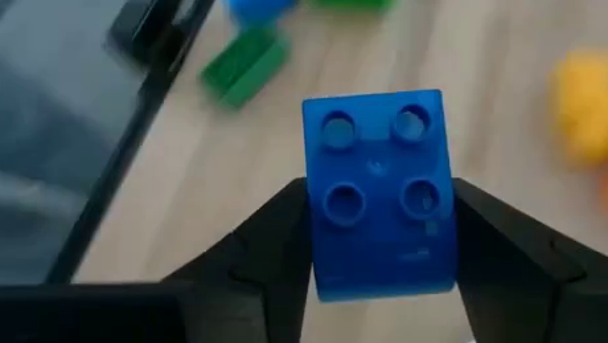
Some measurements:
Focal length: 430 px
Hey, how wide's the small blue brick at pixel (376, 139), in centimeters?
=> 3.1 centimeters.
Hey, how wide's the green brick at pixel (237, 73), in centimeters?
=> 3.8 centimeters.
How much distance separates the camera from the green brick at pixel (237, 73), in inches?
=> 11.6 inches.
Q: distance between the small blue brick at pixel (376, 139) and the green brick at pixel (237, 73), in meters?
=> 0.217 meters.
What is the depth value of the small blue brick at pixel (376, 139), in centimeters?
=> 9.3 centimeters.
